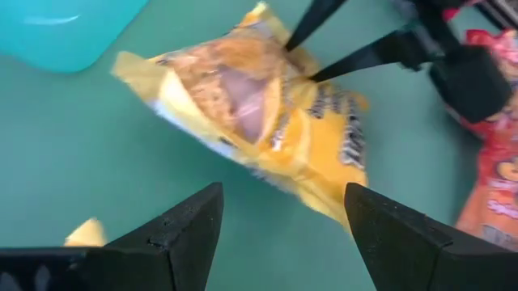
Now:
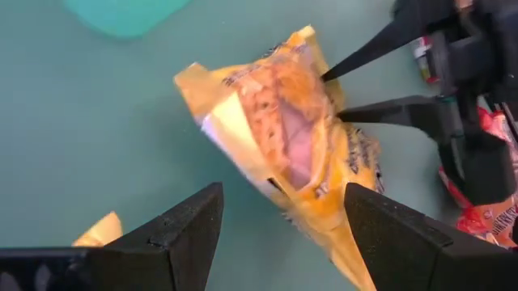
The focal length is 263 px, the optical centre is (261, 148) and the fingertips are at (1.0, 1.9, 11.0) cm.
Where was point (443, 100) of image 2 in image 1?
[407, 27]
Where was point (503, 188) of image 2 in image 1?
[498, 96]
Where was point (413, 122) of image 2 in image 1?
[383, 58]
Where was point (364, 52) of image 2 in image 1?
[316, 9]
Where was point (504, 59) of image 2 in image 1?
out of view
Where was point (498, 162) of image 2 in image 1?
[483, 70]
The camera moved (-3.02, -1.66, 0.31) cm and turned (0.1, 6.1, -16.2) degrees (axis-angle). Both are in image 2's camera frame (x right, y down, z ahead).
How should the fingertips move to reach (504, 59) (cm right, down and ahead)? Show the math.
Same point in image 1: out of view, so can't triangulate
Depth ≈ 12.1 cm
Right of the camera = (x − centre x) × depth / focal length = (504 − 261) × 12.1 / 263 = 11.2 cm
Down from the camera = (y − centre y) × depth / focal length = (59 − 148) × 12.1 / 263 = -4.1 cm
From the fingertips = (right, down, depth) − fingertips = (11.2, -4.1, 12.1) − (1.0, 1.9, 11.0) = (10.2, -6.0, 1.1) cm
Between the fingers? no
